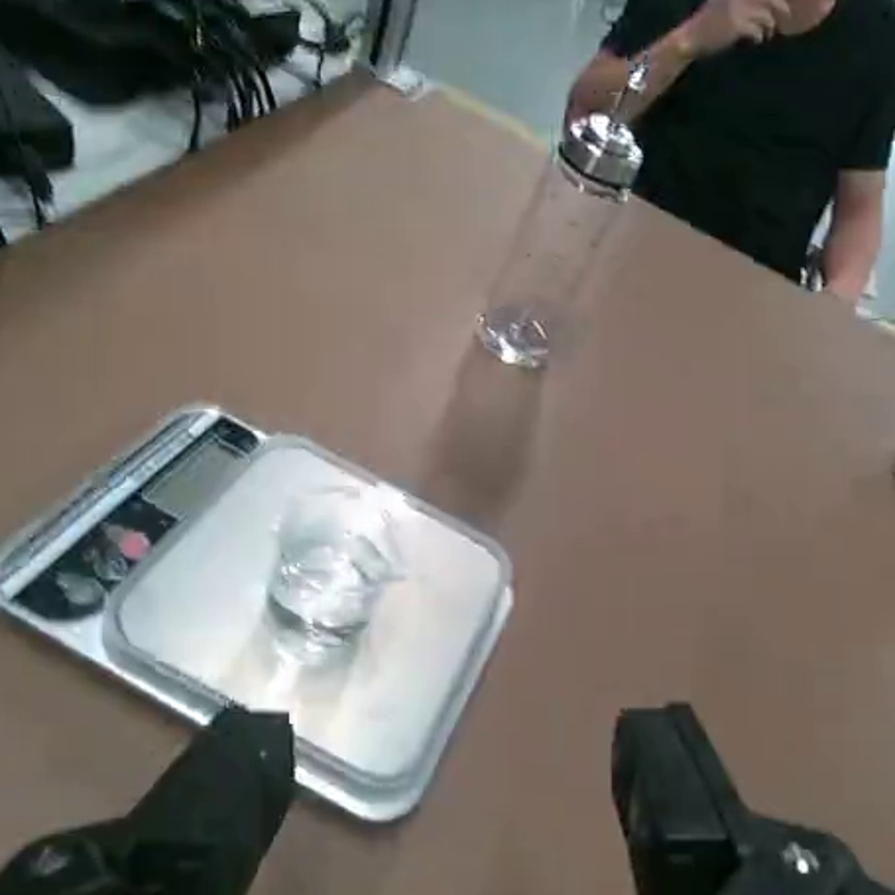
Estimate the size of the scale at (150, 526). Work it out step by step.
Actual size ≈ 20.5 cm
Edges: (85, 483), (465, 702)
Apparent size = sqrt((465 - 85)^2 + (702 - 483)^2) = 439 px
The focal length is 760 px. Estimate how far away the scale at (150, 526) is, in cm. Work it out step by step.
Depth = focal length * actual size / apparent size = 760 * 20.5 / 439 = 35.5 cm
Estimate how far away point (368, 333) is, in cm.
53.2
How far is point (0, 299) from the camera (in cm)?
43.3
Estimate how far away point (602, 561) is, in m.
0.470
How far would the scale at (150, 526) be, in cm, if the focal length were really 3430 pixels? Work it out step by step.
Depth = focal length * actual size / apparent size = 3430 * 20.5 / 439 = 160.2 cm
